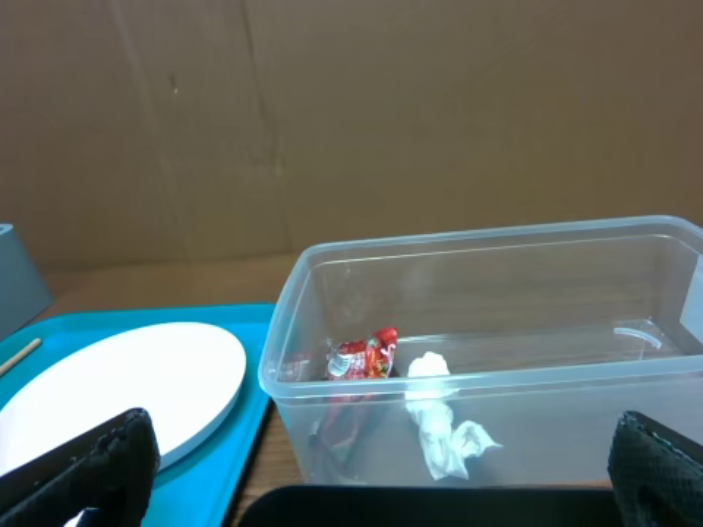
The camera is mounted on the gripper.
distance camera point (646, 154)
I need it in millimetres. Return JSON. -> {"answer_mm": 560}
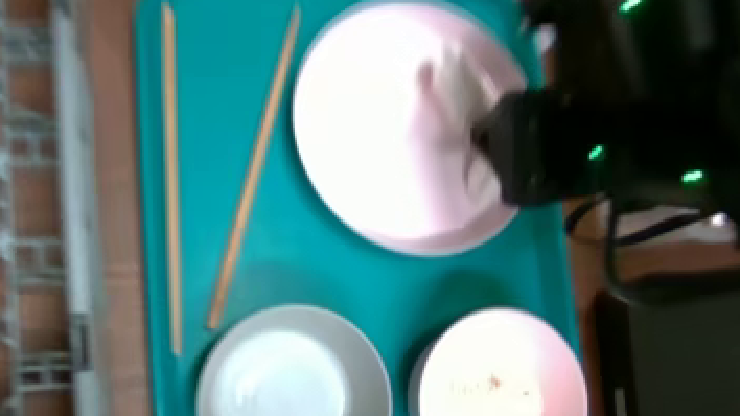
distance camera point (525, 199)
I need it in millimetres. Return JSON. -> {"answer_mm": 418}
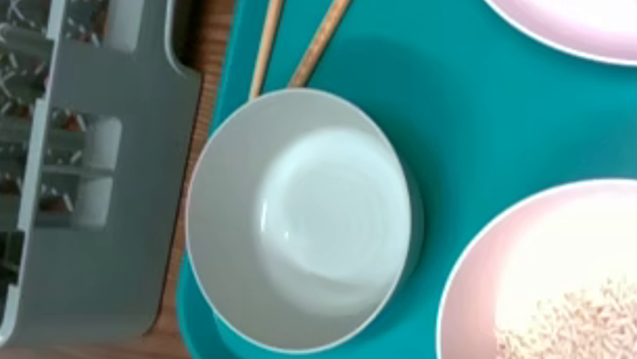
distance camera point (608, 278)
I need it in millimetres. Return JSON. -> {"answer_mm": 275}
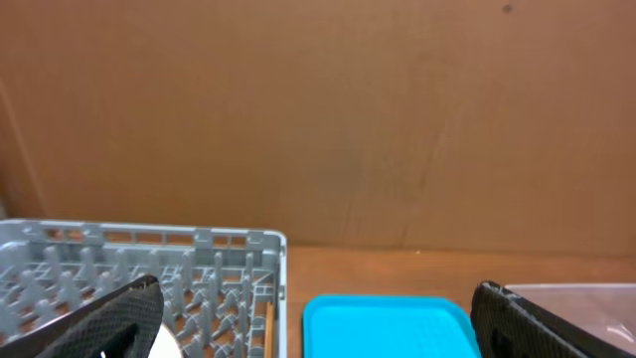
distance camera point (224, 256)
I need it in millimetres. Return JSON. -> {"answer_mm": 607}
